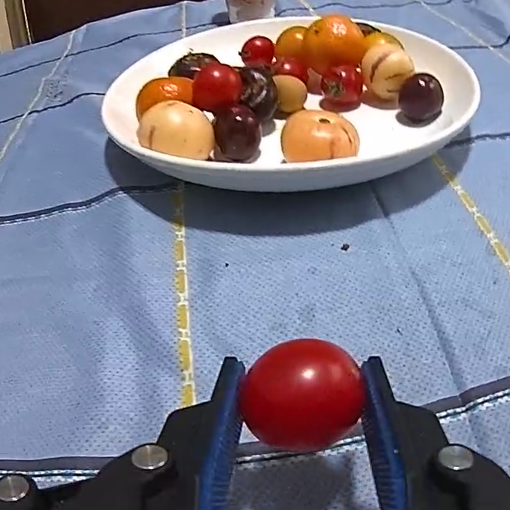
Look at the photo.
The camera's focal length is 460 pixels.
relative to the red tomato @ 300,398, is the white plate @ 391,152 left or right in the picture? right
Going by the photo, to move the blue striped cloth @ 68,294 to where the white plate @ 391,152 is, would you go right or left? right
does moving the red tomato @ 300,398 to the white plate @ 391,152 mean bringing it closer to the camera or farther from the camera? farther
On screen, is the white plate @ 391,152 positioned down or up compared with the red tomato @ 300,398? up
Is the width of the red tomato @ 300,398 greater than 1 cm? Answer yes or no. yes
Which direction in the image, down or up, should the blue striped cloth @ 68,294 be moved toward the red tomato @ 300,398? down
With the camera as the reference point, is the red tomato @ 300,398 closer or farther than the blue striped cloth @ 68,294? closer
